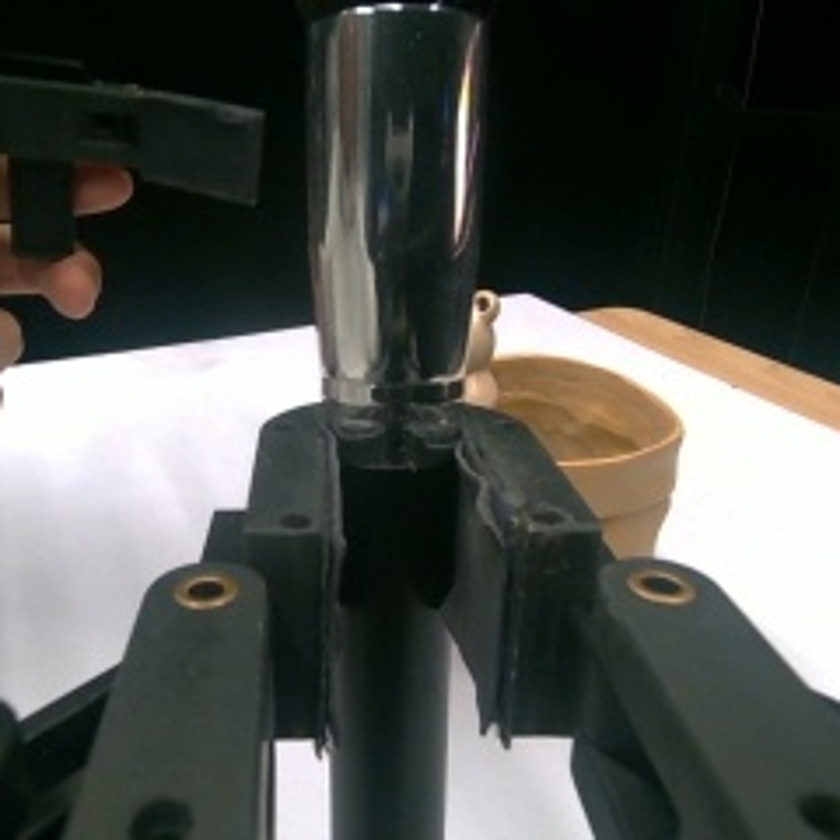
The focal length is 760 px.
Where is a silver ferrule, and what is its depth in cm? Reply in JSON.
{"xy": [393, 54], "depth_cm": 7.4}
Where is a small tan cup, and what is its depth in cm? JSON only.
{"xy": [607, 428], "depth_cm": 24.7}
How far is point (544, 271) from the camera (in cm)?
131.7
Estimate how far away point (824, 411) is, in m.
0.439
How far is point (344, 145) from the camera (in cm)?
7.6
